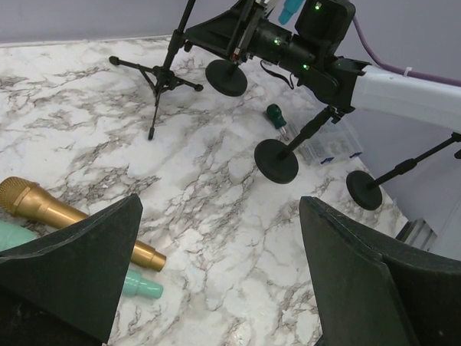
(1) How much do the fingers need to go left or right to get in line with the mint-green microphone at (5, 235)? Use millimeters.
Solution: That's 260 mm to the left.
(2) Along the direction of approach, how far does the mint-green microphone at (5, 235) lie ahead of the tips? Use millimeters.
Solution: Around 79 mm forward.
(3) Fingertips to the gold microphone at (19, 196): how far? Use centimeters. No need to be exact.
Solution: Around 34 cm, I'd say.
